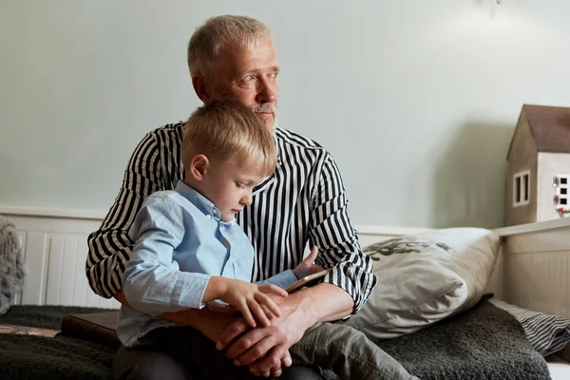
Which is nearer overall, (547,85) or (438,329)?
(438,329)

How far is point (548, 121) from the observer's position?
241 centimetres

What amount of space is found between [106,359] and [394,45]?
5.51ft

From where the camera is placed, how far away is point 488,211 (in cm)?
264

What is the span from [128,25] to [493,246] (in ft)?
5.08

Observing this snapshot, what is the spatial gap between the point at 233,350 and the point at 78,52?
168 cm

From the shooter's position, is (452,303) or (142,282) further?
(452,303)

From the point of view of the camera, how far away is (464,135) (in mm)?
2650

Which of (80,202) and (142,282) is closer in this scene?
(142,282)

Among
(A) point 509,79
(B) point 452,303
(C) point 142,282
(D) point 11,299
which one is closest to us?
(C) point 142,282

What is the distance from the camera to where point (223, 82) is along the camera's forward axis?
62.5 inches

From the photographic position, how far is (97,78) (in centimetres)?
252

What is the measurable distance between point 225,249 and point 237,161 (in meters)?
0.18

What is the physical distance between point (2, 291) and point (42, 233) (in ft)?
0.97

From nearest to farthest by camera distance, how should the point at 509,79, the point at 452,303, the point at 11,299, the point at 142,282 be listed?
the point at 142,282 → the point at 452,303 → the point at 11,299 → the point at 509,79

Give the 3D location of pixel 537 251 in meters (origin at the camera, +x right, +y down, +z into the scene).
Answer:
(0.81, 0.20, 2.18)

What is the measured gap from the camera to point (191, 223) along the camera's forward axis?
1264 mm

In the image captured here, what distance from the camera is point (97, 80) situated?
8.27 ft

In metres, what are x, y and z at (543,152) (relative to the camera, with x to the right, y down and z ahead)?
(0.90, -0.13, 2.35)

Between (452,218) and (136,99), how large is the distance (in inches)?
51.0

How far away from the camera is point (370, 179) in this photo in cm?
260

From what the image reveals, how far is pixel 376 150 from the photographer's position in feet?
8.57

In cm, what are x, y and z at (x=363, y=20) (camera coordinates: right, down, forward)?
(31, -66, 264)
